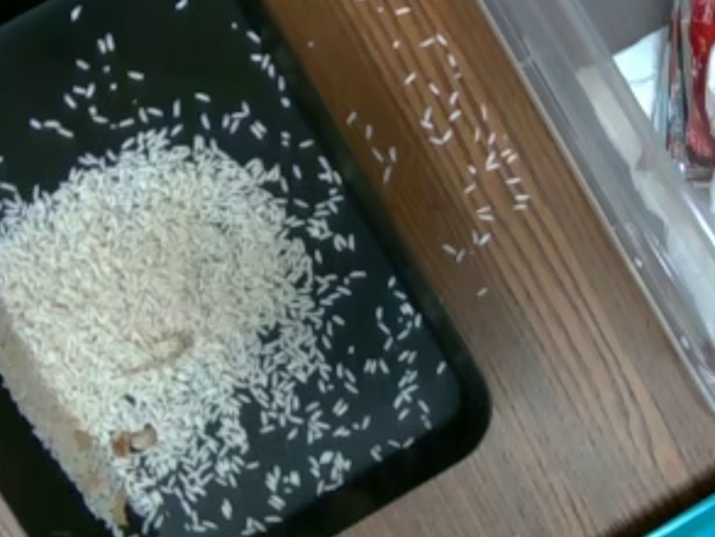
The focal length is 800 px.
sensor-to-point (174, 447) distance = 36 centimetres
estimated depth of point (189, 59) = 37 centimetres
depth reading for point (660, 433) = 35 centimetres
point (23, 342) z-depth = 36 centimetres
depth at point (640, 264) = 35 centimetres
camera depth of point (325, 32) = 36 centimetres
